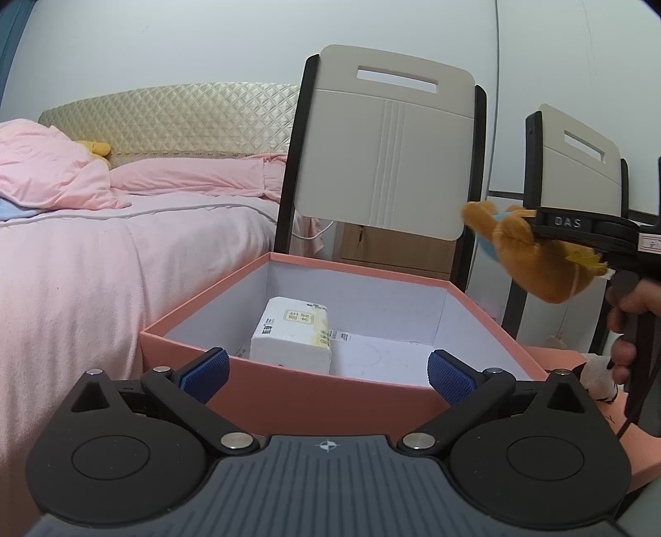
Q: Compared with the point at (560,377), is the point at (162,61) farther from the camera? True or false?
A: true
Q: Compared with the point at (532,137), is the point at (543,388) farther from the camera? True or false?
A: false
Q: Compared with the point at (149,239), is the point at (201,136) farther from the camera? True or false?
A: true
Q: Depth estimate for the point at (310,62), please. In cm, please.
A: Roughly 46.4 centimetres.
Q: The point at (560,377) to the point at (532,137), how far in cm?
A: My estimate is 59.4 centimetres.
